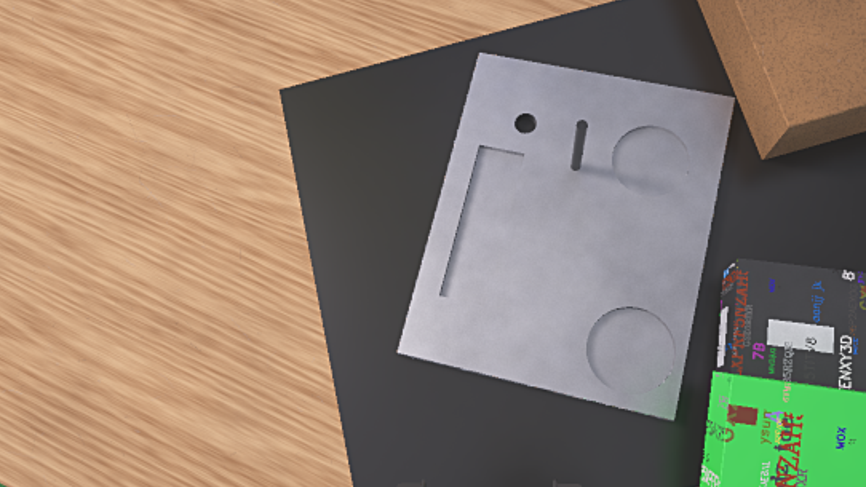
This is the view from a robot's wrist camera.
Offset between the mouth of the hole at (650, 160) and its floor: 0.004 m
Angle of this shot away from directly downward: 19°
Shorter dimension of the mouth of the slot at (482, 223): 0.031 m
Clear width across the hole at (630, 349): 0.053 m
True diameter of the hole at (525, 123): 0.015 m
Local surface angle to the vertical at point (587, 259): 90°
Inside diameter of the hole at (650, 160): 0.049 m
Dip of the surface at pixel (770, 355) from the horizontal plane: 0°
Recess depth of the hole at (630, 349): 0.005 m
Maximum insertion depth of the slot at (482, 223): 0.005 m
